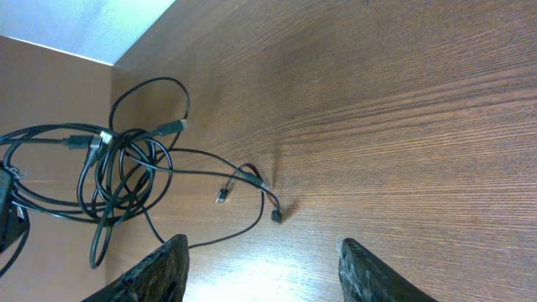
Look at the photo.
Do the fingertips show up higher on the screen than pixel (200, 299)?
yes

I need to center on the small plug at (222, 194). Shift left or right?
left

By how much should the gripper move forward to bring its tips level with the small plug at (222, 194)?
about 33.2 centimetres

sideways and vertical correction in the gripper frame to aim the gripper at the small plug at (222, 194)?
left 7.9 centimetres; down 19.9 centimetres

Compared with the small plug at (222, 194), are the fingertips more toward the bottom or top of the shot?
bottom

